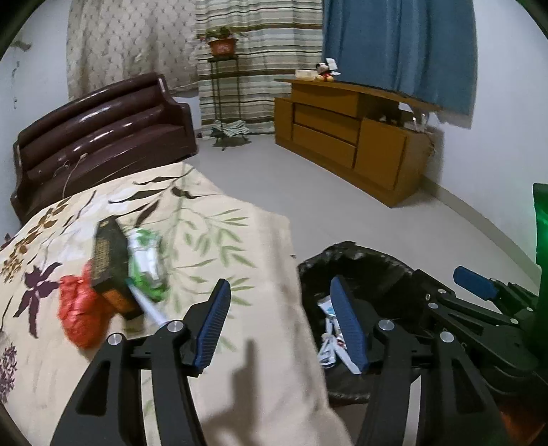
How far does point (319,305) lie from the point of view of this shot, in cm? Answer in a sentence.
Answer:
Point (319,305) is at a depth of 35.2 centimeters.
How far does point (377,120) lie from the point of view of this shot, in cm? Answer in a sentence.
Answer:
Point (377,120) is at a depth of 115.4 centimeters.
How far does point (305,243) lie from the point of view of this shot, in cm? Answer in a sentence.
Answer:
Point (305,243) is at a depth of 103.5 centimeters.
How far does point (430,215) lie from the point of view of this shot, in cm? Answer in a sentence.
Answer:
Point (430,215) is at a depth of 117.5 centimeters.
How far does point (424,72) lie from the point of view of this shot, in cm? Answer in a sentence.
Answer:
Point (424,72) is at a depth of 97.5 centimeters.
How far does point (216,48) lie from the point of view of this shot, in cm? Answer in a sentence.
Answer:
Point (216,48) is at a depth of 145.1 centimeters.
